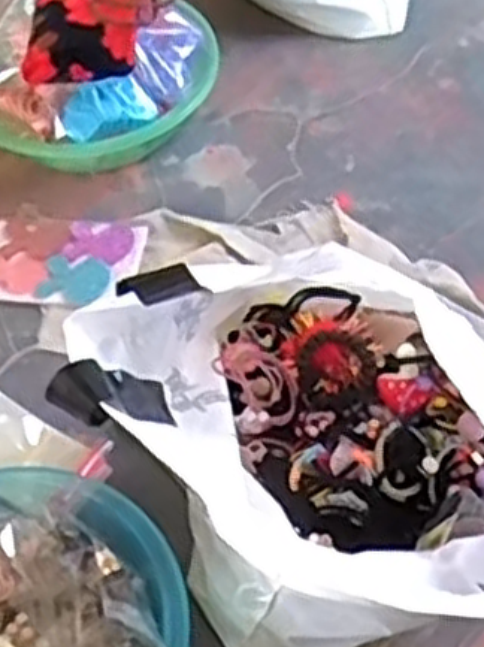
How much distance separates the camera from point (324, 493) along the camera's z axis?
0.659 meters

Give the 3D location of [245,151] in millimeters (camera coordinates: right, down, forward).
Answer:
(4, -165, 986)

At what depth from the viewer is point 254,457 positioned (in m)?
0.682

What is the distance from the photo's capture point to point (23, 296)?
877 mm

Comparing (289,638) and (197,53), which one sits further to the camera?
(197,53)

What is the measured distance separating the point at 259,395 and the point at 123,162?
0.349 m

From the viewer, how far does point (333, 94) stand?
1.036 m

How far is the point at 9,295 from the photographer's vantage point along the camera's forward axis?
0.879m

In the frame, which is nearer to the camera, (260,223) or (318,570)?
(318,570)

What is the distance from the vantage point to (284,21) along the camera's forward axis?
44.02 inches

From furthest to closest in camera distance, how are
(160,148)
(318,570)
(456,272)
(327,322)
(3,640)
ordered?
(160,148) → (456,272) → (327,322) → (3,640) → (318,570)

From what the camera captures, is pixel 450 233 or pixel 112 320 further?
pixel 450 233

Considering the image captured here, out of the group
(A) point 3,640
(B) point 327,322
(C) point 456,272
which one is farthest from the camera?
(C) point 456,272

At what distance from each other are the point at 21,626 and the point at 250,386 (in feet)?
0.692

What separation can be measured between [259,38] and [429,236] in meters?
0.349

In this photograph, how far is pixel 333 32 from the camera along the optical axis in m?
1.093

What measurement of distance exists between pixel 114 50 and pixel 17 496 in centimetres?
38.0

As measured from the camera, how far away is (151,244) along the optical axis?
0.907 meters

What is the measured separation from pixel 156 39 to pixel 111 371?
1.465 feet

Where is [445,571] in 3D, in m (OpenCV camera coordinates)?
(0.116, 0.141, 0.573)

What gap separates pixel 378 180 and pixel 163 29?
0.791 ft

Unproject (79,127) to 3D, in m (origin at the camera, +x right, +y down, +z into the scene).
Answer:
(-0.142, -0.172, 0.908)

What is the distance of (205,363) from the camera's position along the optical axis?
693mm
